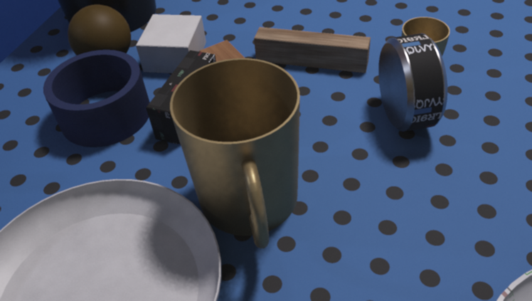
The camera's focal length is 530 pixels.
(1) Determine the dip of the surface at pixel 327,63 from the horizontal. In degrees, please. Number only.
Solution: 90
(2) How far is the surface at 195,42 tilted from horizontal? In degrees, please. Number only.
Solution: 90
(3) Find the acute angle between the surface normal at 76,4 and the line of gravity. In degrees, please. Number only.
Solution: 86
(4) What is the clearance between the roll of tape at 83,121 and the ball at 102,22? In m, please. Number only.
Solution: 0.017
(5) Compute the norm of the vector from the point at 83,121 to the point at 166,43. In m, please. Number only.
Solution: 0.130
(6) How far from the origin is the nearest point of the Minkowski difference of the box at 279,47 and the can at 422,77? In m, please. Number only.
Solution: 0.033
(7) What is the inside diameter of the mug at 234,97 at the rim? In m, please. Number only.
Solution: 0.089
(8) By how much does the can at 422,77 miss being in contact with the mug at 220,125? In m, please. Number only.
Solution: 0.102
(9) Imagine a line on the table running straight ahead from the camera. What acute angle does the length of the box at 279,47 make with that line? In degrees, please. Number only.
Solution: 71
